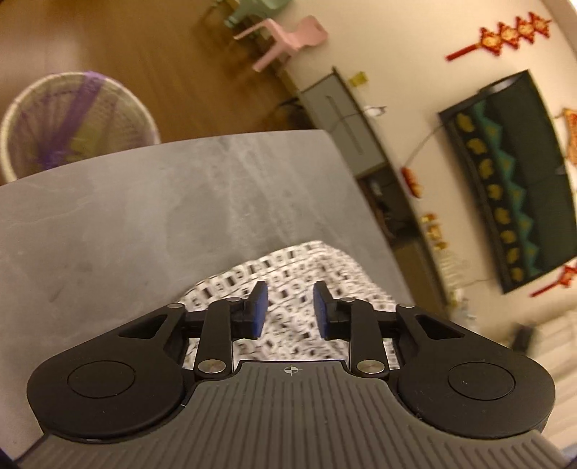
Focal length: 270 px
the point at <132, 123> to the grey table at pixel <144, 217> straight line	369 mm
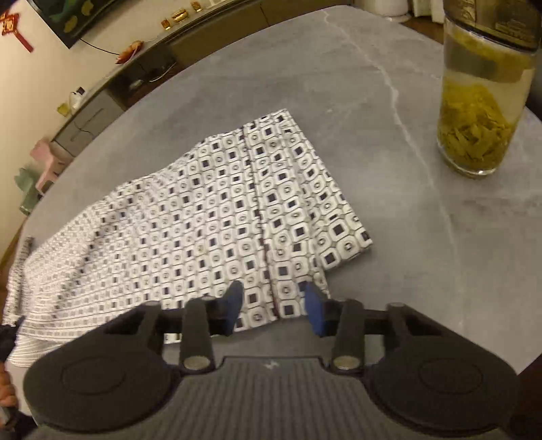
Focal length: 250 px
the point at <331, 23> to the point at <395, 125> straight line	354 mm
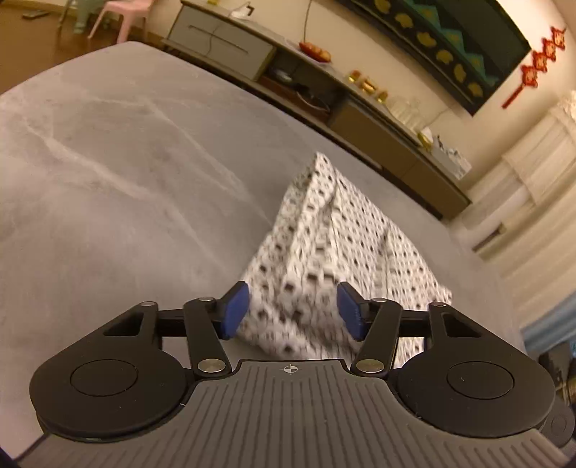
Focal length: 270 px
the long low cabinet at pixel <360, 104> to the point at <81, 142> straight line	1560 mm
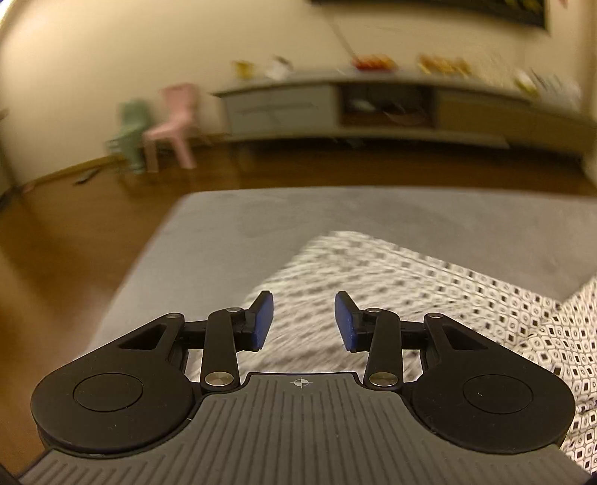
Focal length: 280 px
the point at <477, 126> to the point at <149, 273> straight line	1578 mm
